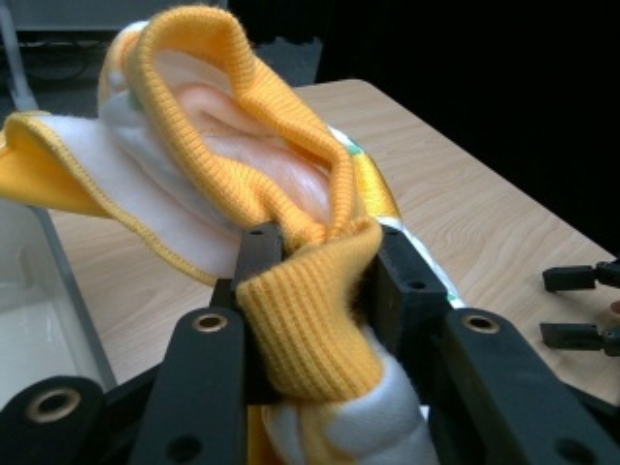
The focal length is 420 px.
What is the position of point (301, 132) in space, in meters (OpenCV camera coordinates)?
(-0.003, -0.030, 0.127)

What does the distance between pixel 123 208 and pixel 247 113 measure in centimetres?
5.0

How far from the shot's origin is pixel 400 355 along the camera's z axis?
0.264 feet

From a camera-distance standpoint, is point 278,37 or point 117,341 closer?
point 117,341

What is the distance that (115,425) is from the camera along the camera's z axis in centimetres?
6.2

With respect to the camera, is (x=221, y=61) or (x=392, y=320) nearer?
(x=392, y=320)

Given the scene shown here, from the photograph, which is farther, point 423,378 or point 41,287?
point 41,287

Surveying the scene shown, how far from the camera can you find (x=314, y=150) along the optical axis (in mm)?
128

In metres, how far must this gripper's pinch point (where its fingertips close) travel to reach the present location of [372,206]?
0.028

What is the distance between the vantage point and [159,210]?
0.128m

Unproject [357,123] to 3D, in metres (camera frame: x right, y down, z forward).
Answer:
(0.062, -0.145, 0.561)

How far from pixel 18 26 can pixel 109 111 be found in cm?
151.8

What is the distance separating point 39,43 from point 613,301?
2081 mm

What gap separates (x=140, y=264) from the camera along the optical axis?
31.7 centimetres

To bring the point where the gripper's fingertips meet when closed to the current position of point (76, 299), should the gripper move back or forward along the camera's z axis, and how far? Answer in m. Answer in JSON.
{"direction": "forward", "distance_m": 0.079}

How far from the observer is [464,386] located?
0.214 feet

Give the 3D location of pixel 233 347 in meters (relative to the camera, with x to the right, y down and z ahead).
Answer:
(-0.012, 0.018, 0.065)

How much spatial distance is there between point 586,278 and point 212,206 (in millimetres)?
397

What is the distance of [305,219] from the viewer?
11.4 centimetres

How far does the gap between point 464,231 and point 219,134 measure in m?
0.376

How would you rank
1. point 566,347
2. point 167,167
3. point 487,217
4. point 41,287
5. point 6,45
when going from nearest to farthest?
point 167,167 < point 41,287 < point 566,347 < point 487,217 < point 6,45

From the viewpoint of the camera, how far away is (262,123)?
5.24 inches

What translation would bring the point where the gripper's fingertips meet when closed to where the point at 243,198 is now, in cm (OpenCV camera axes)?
(-2.0, -1.6, 0.1)

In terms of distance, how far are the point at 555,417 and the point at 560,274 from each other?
408 mm

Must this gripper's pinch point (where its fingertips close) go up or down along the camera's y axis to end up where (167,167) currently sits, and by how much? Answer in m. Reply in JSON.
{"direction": "up", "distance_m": 0.026}

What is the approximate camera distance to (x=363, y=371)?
7.4 cm

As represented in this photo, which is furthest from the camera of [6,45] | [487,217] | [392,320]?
[6,45]
